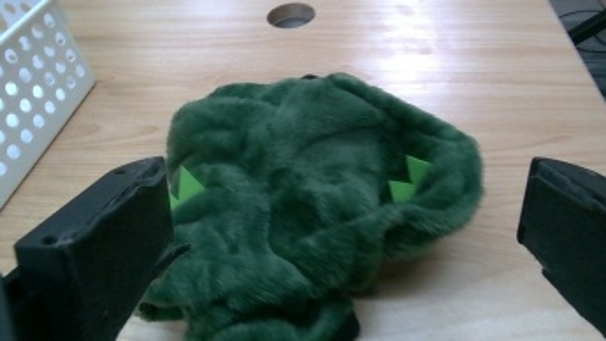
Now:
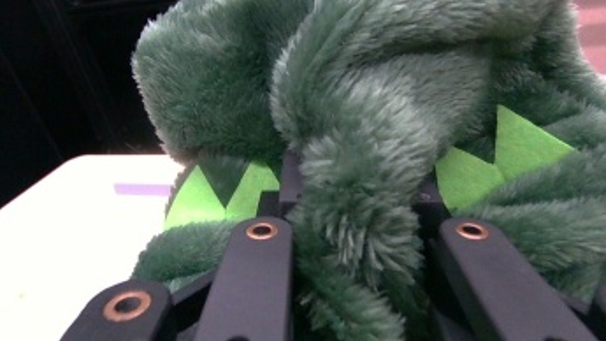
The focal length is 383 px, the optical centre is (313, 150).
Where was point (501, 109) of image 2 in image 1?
moved
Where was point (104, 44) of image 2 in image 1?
out of view
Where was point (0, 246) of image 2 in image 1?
out of view
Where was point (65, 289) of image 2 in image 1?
out of view
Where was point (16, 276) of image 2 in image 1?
out of view
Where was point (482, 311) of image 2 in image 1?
on the gripper
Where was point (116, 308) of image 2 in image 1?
on the gripper
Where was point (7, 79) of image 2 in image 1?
out of view
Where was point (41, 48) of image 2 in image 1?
out of view
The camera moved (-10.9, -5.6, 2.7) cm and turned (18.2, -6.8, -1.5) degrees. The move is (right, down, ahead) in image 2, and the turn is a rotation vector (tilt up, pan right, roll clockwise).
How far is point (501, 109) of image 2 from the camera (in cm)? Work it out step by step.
Match in image 1: it moved, so can't triangulate
Depth ≈ 9.6 cm
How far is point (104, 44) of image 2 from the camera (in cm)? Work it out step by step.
Match in image 1: out of view, so can't triangulate
Depth ≈ 129.0 cm
